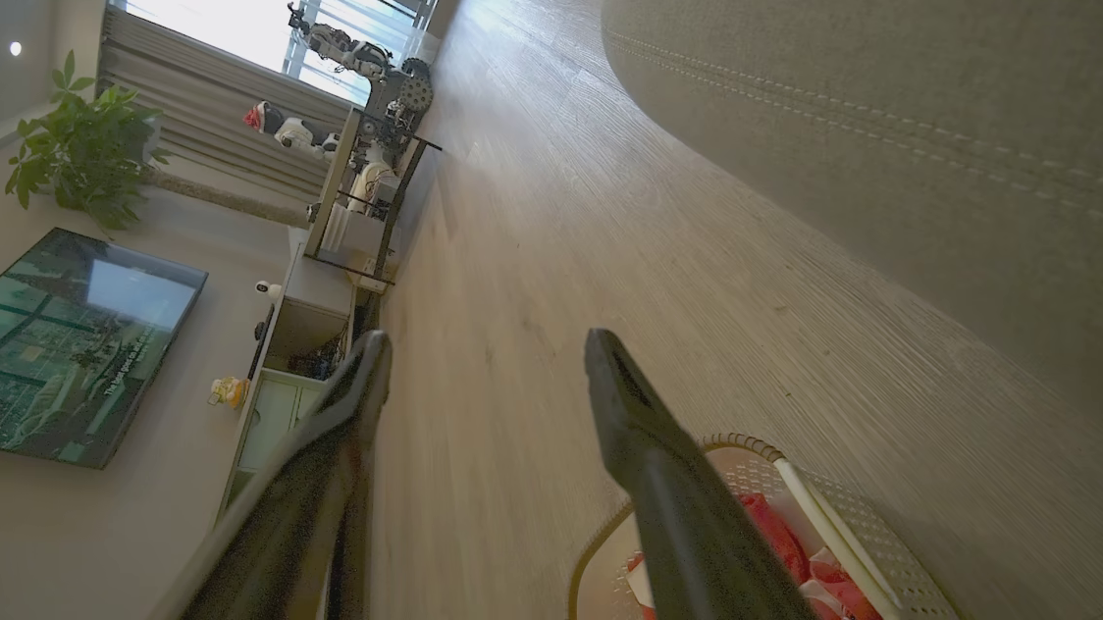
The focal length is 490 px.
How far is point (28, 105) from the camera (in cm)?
331.0
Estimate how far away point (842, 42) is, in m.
0.24
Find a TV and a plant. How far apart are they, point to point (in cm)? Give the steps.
TV: at (32, 346), depth ≈ 216.6 cm
Plant: at (87, 144), depth ≈ 308.1 cm
Offset across the image ≈ 124.9 cm
Depth offset = 308.1 - 216.6 = 91.5 cm
Distance = √(offset across the image² + depth offset²) = √(124.9² + 91.5²) = 154.8 cm
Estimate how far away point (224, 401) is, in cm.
218.0
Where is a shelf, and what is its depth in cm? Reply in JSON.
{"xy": [362, 209], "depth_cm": 282.8}
